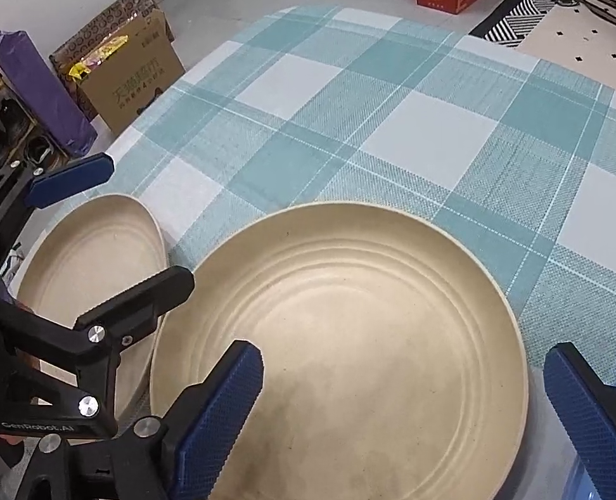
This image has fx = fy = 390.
Now determine: pixel x=356, y=219 or pixel x=542, y=71, which is farther from the camera? Answer in a sentence. -> I'd go with pixel x=542, y=71.
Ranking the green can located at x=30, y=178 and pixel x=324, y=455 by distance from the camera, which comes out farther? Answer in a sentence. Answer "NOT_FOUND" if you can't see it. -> NOT_FOUND
Where in the image do you see the table, and how far from the camera (in centimeters)? Answer "NOT_FOUND" if you can't see it. -> x=449, y=110, 26.8 centimeters
Can you see a cardboard box? Answer yes or no. -> yes
